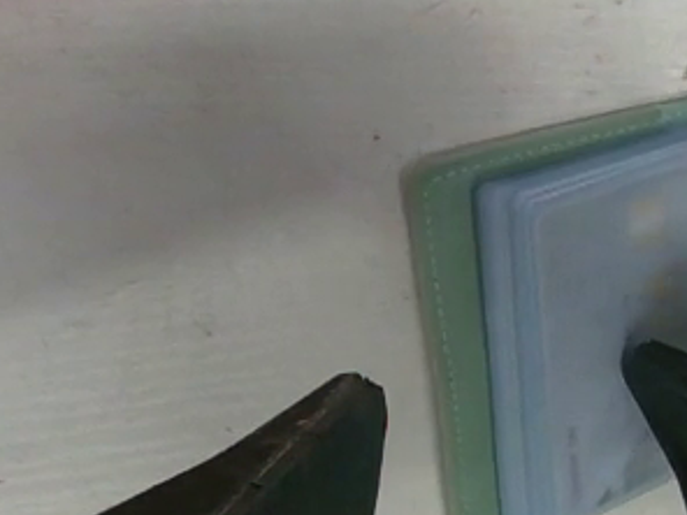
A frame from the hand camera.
Is pixel (270, 434) further away from the camera than pixel (360, 293)? -> no
How far does pixel (228, 124) lie from the point of view of this shot? -> roughly 18.6 centimetres
Quick one: depth of pixel (664, 135)? -> roughly 21.0 centimetres
Give the depth of pixel (374, 17) relative to the camera. -> roughly 18.5 centimetres
What's the camera depth reading for pixel (186, 372)? -> roughly 20.5 centimetres
What is the depth value of pixel (567, 172)? -> roughly 20.3 centimetres
